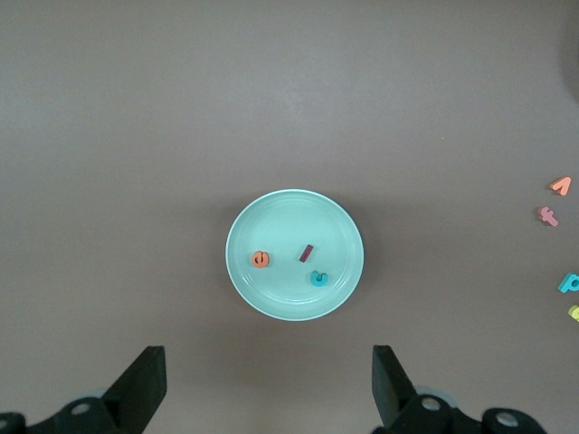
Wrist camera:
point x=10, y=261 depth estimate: 54.8cm
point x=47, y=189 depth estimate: 52.0cm
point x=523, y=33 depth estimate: 45.0cm
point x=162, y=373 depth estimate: 14.9cm
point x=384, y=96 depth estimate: 47.3cm
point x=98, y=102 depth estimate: 49.0cm
